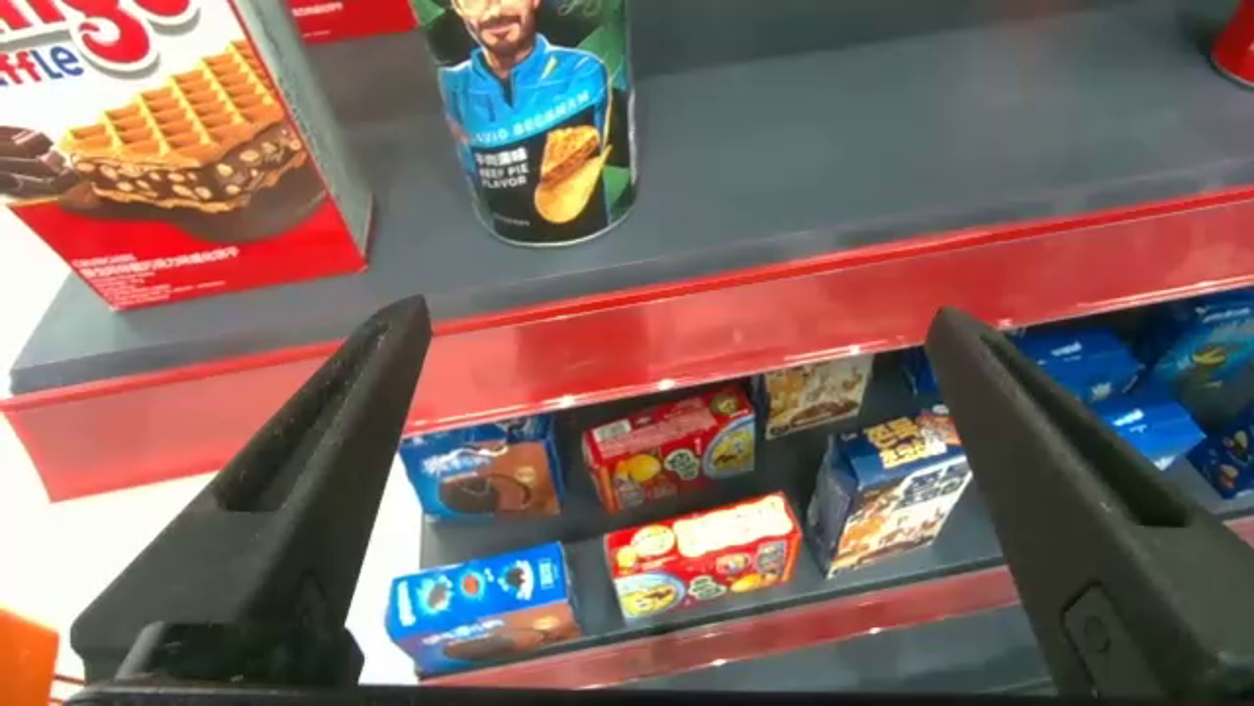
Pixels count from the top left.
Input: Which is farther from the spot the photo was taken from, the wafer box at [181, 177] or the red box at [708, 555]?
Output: red box
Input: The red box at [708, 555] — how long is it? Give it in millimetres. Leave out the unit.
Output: 141
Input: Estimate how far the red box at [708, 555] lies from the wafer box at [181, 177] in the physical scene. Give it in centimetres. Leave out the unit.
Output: 39.1
